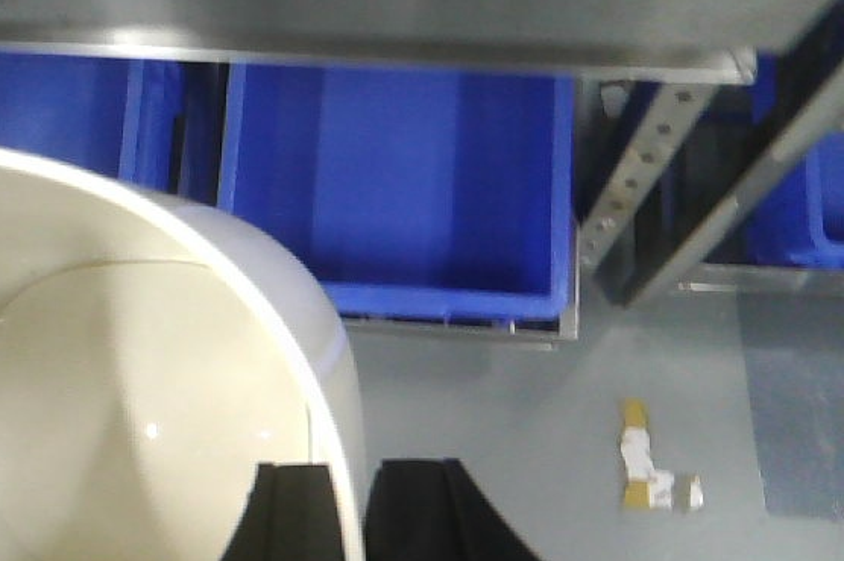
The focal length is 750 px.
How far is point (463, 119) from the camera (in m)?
0.965
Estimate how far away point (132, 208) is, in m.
0.115
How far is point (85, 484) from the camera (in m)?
0.186
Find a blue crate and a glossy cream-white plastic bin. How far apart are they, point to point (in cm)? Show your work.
Blue crate: at (416, 185), depth ≈ 94.3 cm
Glossy cream-white plastic bin: at (96, 347), depth ≈ 18.3 cm
Gap across the image ≈ 21.7 cm
Depth gap = 94.3 − 18.3 = 76.0 cm
Distance = √(gap across the image² + depth gap²) = √(21.7² + 76.0²) = 79.0 cm
